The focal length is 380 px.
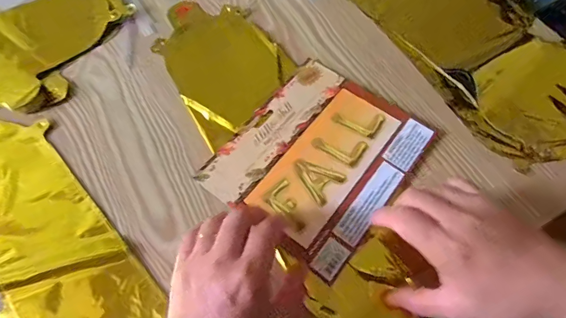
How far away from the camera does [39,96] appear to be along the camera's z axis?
1.359ft

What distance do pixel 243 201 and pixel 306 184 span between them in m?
0.063

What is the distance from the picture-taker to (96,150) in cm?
38.7

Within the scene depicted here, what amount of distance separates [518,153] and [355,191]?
6.99 inches

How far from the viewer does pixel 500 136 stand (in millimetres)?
393

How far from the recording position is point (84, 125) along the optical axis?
40.0 cm

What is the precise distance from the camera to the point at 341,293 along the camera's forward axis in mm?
321

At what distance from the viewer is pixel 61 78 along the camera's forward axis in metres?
0.426

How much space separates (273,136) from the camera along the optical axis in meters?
0.387

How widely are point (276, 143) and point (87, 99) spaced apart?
21.8 cm

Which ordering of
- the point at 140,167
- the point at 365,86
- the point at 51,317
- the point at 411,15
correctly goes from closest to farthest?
the point at 51,317 → the point at 140,167 → the point at 365,86 → the point at 411,15

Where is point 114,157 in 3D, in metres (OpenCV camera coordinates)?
(-0.172, -0.002, 0.384)

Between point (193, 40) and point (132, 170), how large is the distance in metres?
0.176

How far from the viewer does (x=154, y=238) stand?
34.6 centimetres

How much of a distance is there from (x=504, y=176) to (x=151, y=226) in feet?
1.136

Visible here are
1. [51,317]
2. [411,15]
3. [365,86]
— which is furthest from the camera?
[411,15]

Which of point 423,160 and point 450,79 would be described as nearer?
point 423,160

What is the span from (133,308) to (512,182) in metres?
0.372

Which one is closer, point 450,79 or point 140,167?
point 140,167

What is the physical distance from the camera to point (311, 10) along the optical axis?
478 millimetres

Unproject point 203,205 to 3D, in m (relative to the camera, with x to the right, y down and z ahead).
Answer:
(-0.077, 0.045, 0.361)

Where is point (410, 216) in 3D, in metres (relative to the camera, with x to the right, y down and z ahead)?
(0.095, 0.043, 0.278)

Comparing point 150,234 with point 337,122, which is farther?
point 337,122
